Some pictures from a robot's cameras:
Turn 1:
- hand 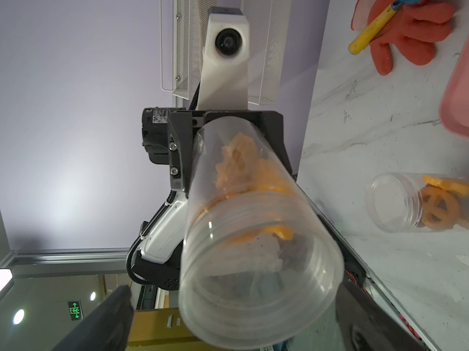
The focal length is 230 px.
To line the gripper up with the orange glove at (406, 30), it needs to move 267 millimetres to the right.
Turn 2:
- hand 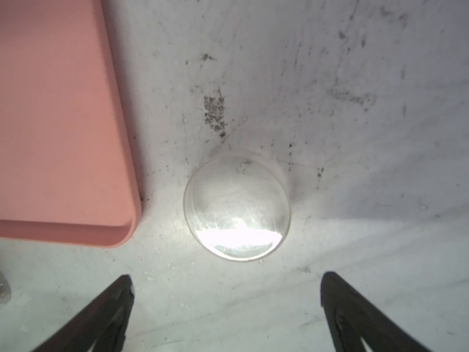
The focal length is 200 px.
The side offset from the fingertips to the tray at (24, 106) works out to 149 millimetres to the left.
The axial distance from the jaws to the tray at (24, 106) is 85 millimetres.
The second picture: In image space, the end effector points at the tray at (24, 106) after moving up.
